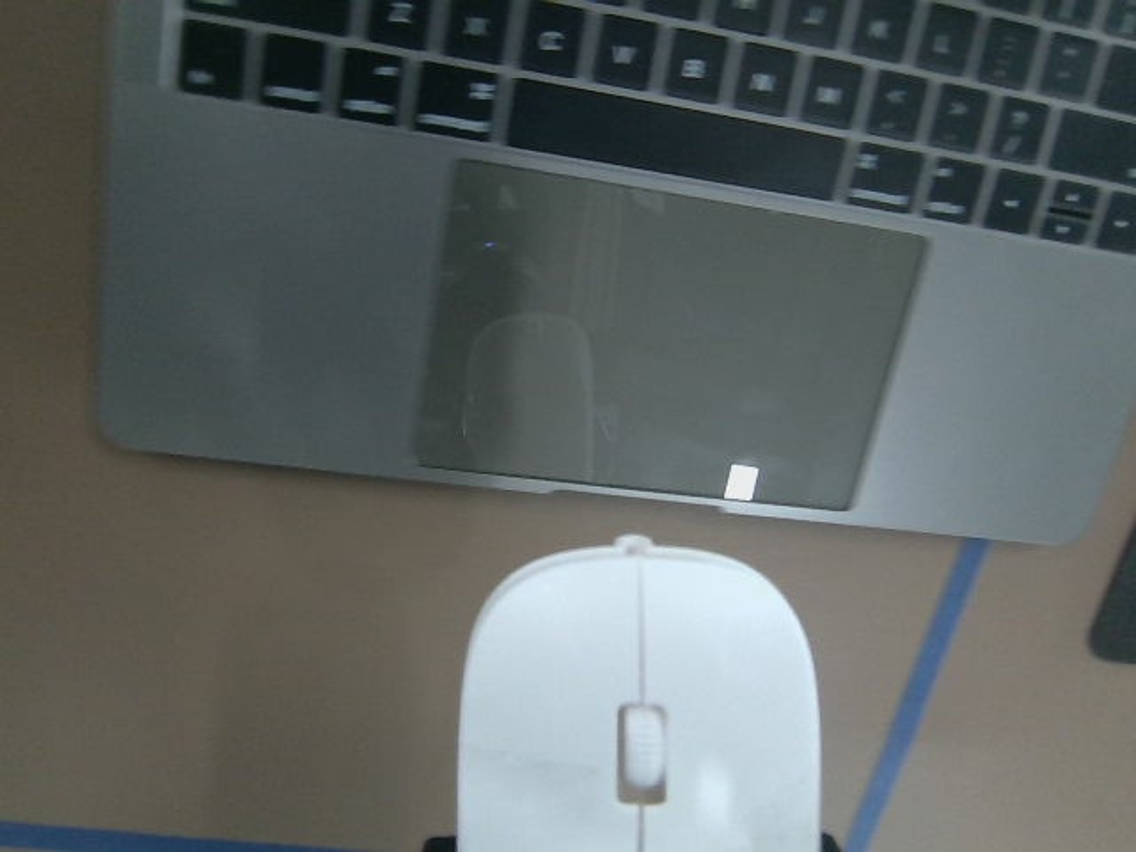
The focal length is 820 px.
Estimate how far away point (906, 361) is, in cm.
24.7
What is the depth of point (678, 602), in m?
0.123
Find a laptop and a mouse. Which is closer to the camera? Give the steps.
Laptop: pixel (767, 258), depth ~ 23.4 cm
Mouse: pixel (641, 710), depth ~ 12.2 cm
Depths: 12.2 < 23.4
Closer to the camera: mouse
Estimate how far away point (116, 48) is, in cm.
20.1
